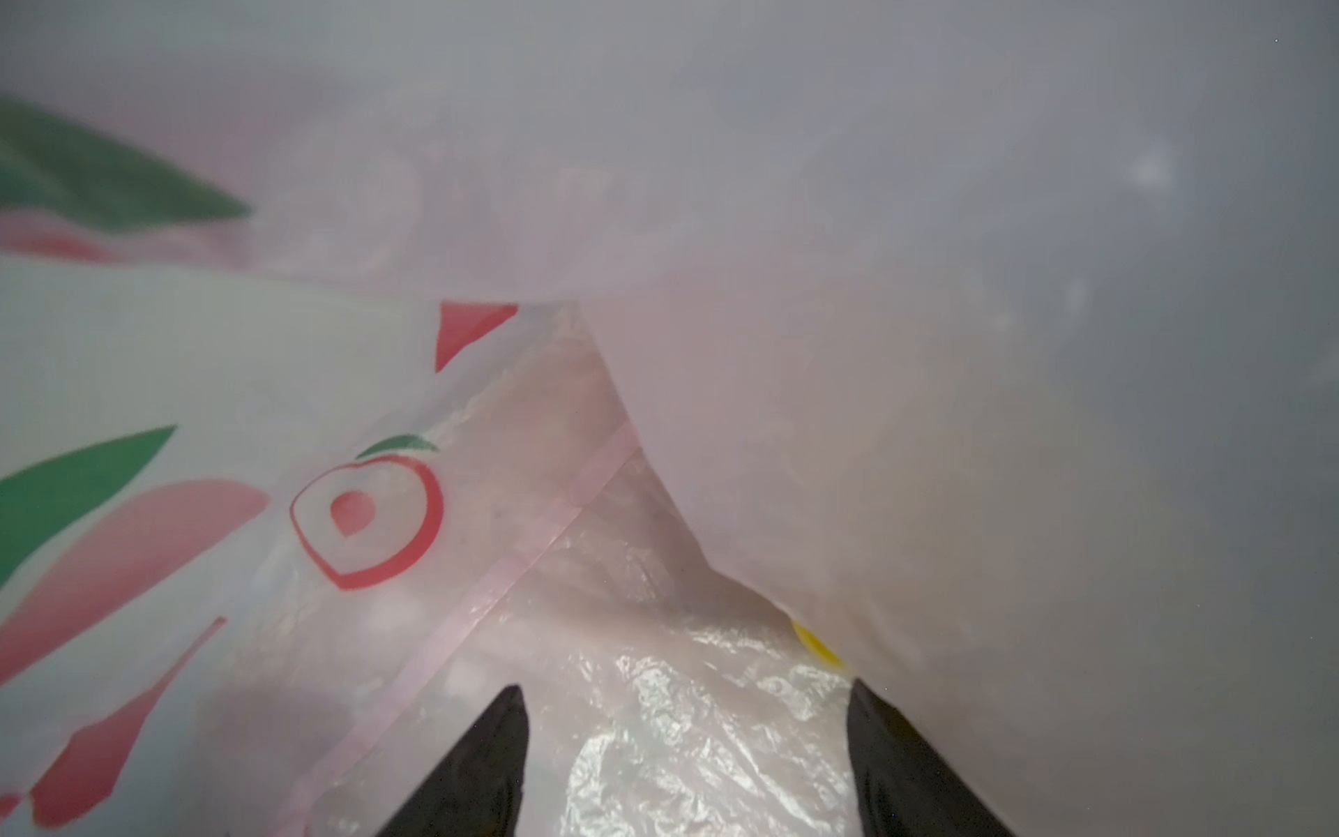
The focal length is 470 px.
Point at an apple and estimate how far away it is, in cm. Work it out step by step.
Location: (369, 513)
Opposite edges: (345, 465), (400, 573)
Apparent size = √((400 - 345)² + (573 - 465)²) = 121 px
Actual size ≈ 4.5 cm
Distance = focal length × actual size / apparent size = 470 × 4.5 / 121 = 17.5 cm
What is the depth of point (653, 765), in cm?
14.9
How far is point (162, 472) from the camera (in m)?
0.19
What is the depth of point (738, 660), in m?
0.15
